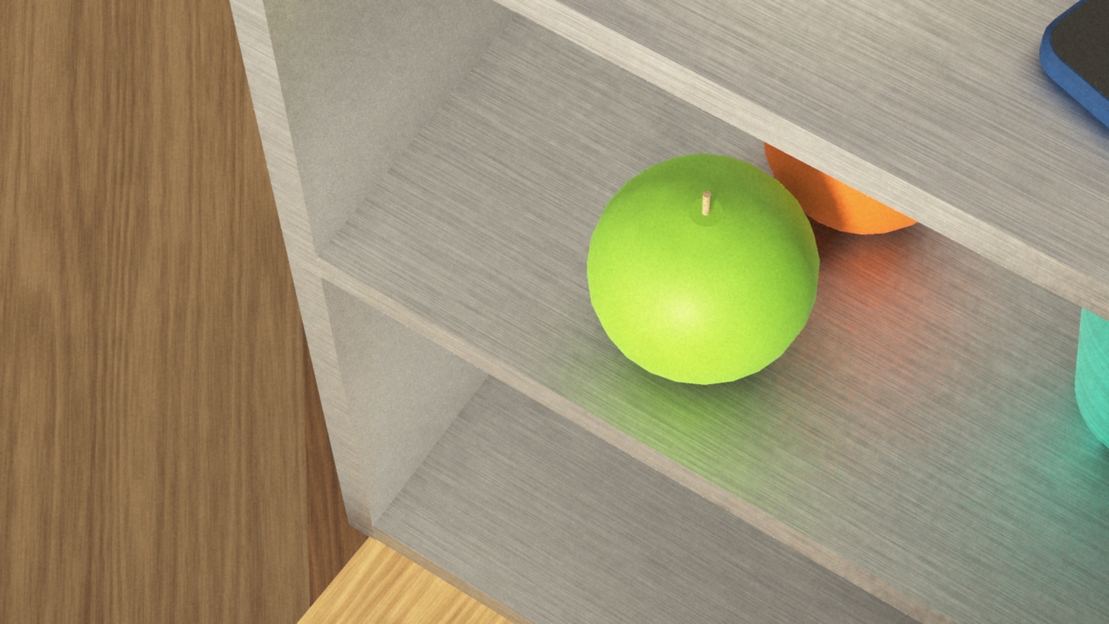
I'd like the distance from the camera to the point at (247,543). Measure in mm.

That's 2011 millimeters.

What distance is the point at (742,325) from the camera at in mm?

It's roughly 760 millimeters from the lens.

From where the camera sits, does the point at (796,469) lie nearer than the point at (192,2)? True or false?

True.

